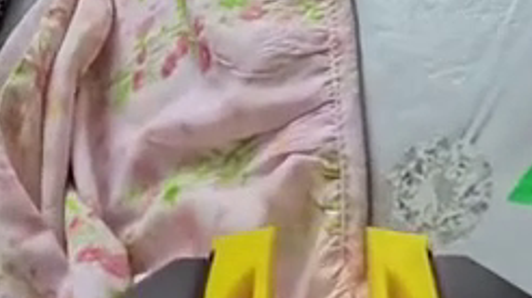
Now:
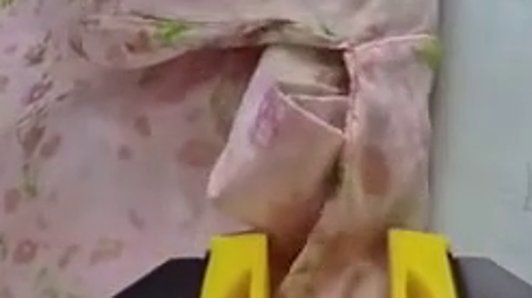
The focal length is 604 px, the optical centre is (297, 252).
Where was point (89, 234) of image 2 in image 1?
out of view
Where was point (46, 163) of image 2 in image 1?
out of view
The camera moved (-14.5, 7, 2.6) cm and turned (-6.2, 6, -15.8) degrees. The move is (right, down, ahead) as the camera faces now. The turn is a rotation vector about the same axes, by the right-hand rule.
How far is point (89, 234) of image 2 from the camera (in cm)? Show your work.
Match in image 1: out of view, so can't triangulate
Depth ≈ 24.3 cm
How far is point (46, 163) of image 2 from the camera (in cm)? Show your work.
Match in image 1: out of view, so can't triangulate
Depth ≈ 26.5 cm
